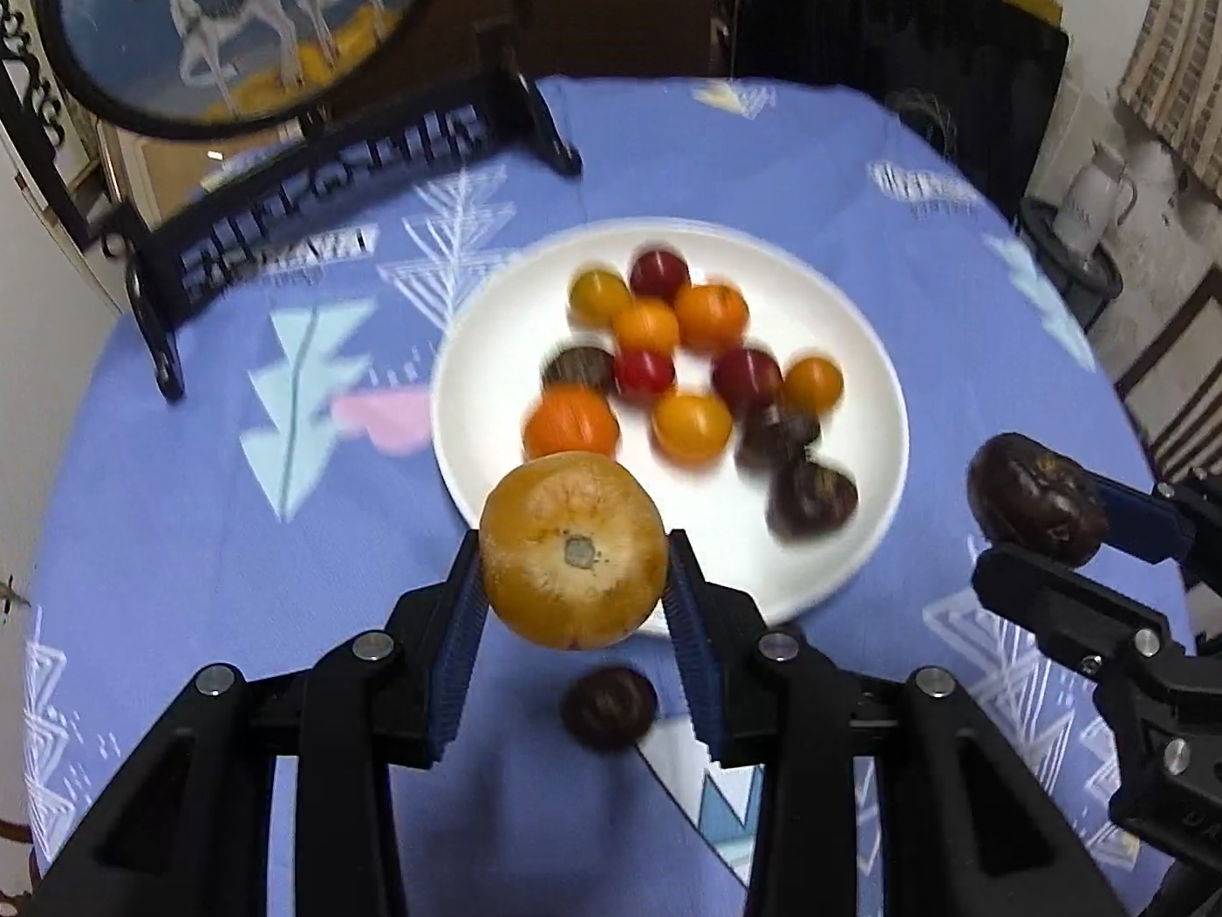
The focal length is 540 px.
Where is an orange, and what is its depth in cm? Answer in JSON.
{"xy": [573, 546], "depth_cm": 10.1}
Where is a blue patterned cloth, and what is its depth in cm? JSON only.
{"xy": [254, 523], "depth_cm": 26.8}
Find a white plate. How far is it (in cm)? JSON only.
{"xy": [510, 329], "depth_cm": 31.0}
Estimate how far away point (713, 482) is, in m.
0.267
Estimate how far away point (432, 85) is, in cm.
36.8
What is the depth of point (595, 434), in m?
0.242
